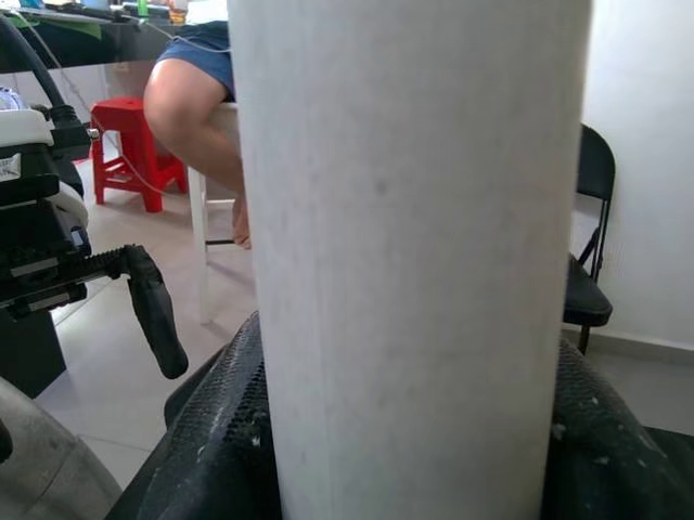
Has pixel column 175, row 335 got more than 17 in of space between it and the camera? Format: JSON
Answer:
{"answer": false}
Has pixel column 156, row 100 got more than 26 in of space between it and the camera? Format: JSON
Answer:
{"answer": true}
Has pixel column 161, row 452 got more than 4.3 in of space between it and the camera? Format: JSON
Answer:
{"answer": false}
Has pixel column 172, row 92 got more than 19 in of space between it and the camera? Format: JSON
Answer:
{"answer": true}
Has pixel column 139, row 308 got more than 6 in of space between it and the camera? Format: JSON
Answer:
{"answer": true}
Has pixel column 169, row 93 got more than 20 in of space between it and the camera? Format: JSON
Answer:
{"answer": true}
Find the depth of pixel column 104, row 274. Answer in inches. Format: JSON
Answer:
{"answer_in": 8.8}
Distance, pixel column 156, row 100 to pixel column 175, row 335, in inches? Format: JSON
Answer:
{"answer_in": 34.2}
